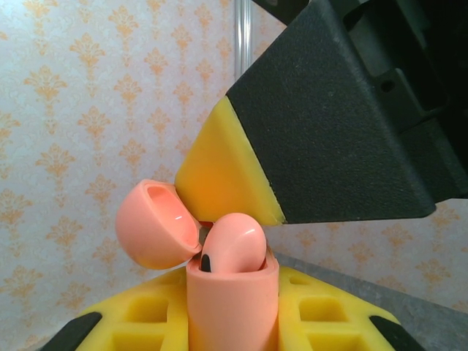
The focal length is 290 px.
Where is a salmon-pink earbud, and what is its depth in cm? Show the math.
Pixel: (235, 248)
Opposite edges: (205, 241), (266, 245)
Size in the image = sqrt((266 - 205)^2 + (245 - 241)^2) = 61 px
Actual size ≈ 1.4 cm
Depth = focal length * actual size / size in the image = 290 * 1.4 / 61 = 6.7 cm
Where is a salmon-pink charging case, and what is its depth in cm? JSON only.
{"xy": [156, 230], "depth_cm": 5.9}
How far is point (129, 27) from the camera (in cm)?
54.8
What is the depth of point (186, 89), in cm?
67.3
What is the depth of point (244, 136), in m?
0.069
